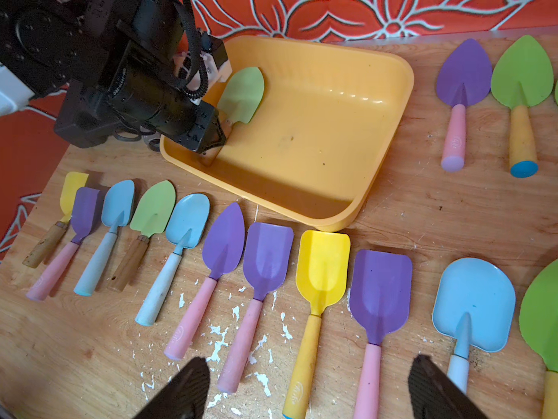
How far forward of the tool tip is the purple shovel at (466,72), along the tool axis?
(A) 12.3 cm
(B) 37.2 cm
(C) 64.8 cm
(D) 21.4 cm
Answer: (B) 37.2 cm
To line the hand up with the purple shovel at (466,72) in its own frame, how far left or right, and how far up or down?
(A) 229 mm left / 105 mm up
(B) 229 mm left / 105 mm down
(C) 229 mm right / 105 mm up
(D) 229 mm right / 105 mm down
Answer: (C) 229 mm right / 105 mm up
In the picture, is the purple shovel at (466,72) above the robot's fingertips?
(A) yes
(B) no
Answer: (A) yes
